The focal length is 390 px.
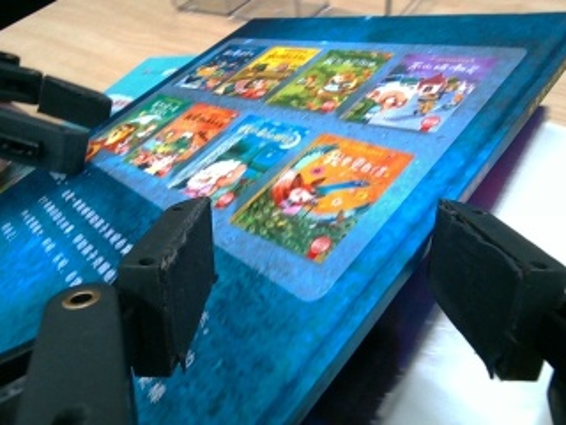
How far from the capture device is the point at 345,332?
0.088 meters

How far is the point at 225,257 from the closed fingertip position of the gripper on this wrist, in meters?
0.032

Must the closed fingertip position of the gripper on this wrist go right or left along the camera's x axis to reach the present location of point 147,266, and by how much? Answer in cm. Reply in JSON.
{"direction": "left", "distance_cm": 3.4}

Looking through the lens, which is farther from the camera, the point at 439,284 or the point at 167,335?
the point at 439,284

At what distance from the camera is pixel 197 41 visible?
35.7 centimetres

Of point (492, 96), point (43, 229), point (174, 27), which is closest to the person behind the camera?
point (492, 96)

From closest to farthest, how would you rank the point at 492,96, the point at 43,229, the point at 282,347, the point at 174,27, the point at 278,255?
the point at 282,347
the point at 278,255
the point at 492,96
the point at 43,229
the point at 174,27

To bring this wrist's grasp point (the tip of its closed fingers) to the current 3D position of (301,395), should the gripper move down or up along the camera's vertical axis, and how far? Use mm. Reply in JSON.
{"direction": "down", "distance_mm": 33}

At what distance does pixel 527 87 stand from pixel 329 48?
4.40 inches

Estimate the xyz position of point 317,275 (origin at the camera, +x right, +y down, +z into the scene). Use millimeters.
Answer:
(9, 17, 102)

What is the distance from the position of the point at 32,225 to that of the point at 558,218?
0.231 m

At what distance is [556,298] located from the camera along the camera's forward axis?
0.066 m

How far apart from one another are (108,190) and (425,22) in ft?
0.626

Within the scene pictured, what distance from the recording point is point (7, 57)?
0.774ft

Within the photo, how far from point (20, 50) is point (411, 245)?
470mm

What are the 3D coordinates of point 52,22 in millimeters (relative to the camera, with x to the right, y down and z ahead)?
(-262, -216, 436)

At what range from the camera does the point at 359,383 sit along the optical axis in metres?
0.124

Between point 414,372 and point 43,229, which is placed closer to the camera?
point 414,372

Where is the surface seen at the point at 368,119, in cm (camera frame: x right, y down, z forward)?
(3.7, -4.0, 16.5)

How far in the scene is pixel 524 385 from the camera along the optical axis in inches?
4.59

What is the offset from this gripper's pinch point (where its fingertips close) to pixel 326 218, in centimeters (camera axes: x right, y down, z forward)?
(0.3, -0.4, 0.9)

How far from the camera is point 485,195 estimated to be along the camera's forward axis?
0.158 m

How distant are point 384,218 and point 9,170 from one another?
25.5 centimetres

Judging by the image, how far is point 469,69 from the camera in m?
0.170

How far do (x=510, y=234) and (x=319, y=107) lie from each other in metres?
0.123

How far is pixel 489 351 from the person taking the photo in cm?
7.4

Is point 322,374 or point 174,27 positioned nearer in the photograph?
point 322,374
